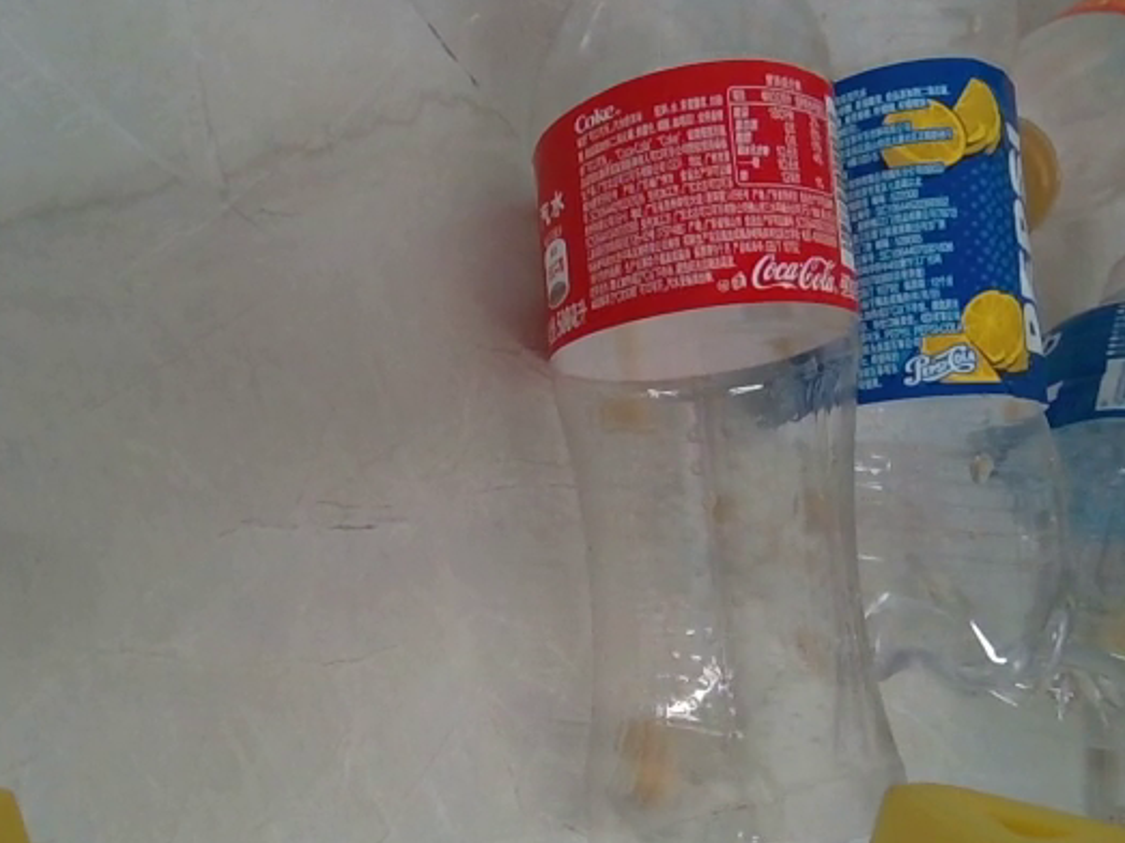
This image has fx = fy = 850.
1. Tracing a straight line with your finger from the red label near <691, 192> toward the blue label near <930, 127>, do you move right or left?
right
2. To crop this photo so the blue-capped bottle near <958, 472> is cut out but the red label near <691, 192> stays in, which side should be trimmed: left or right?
right
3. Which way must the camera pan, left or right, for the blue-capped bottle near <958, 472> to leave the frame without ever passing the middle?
left
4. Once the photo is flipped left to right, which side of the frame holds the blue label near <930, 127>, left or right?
left
